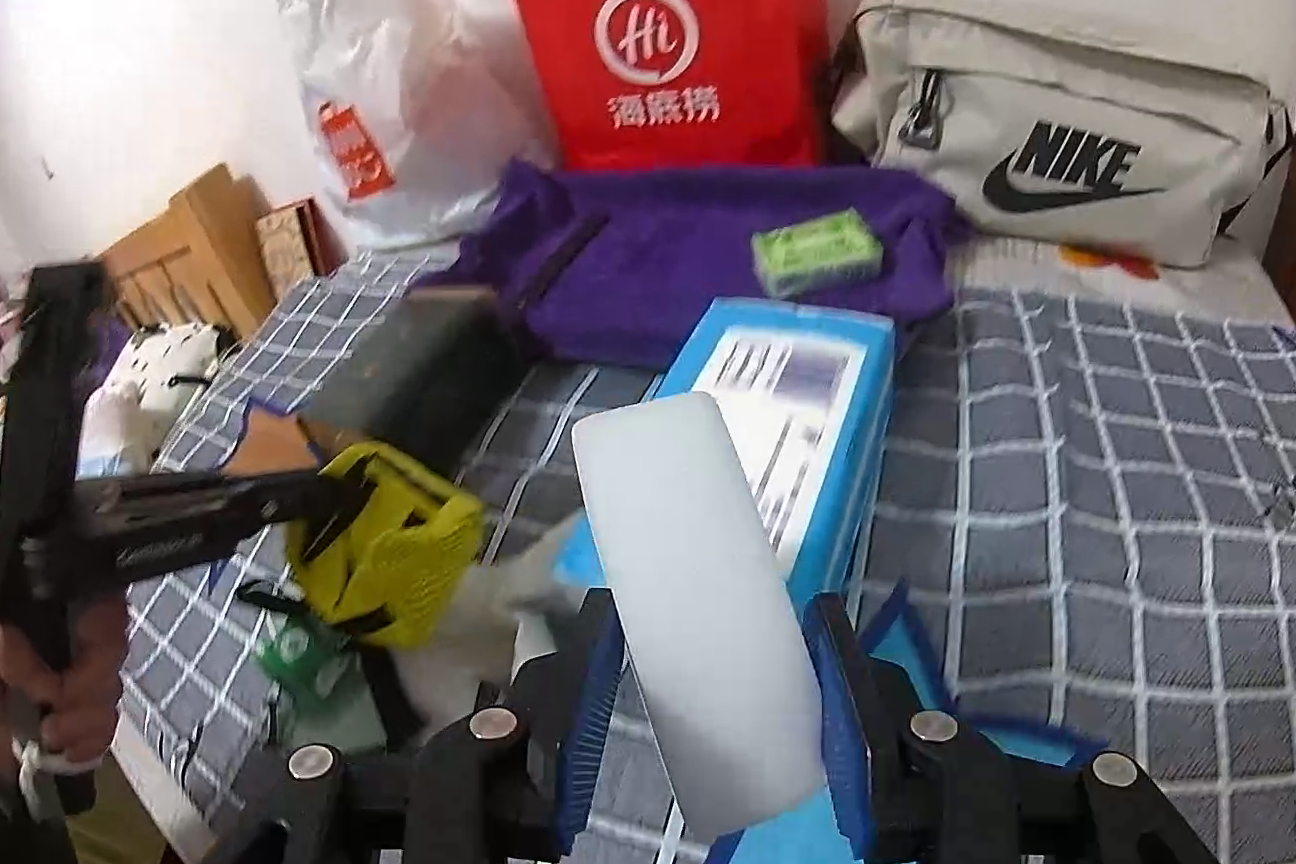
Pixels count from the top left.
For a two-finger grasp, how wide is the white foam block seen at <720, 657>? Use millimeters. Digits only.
30
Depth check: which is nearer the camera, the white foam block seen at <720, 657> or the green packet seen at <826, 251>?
white foam block
